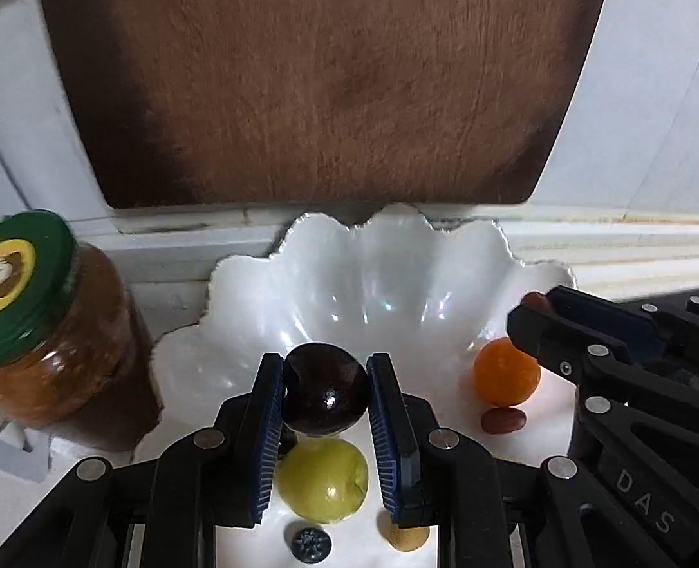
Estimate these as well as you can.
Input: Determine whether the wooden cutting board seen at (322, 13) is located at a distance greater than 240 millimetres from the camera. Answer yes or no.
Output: no
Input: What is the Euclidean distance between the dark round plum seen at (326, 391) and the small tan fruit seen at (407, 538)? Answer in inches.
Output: 5.5 inches
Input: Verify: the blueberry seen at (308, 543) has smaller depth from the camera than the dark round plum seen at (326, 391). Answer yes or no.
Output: no
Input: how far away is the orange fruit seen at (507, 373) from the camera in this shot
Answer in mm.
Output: 226 millimetres
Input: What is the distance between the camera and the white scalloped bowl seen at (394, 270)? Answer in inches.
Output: 10.7 inches
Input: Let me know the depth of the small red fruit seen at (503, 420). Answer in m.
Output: 0.228 metres
